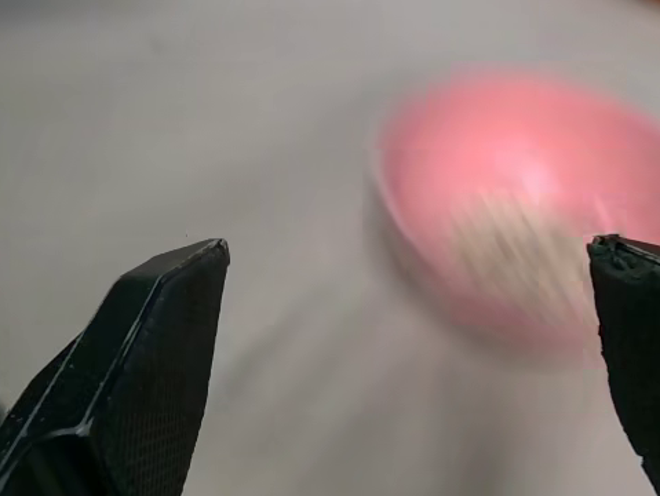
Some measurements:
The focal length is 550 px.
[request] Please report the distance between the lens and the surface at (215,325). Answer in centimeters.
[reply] about 9.6 centimetres
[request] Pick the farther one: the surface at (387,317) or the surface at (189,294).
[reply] the surface at (387,317)
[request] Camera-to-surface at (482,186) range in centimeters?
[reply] about 23.6 centimetres
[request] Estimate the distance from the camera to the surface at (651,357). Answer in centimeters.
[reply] about 7.7 centimetres
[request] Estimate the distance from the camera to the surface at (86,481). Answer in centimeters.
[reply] about 6.0 centimetres
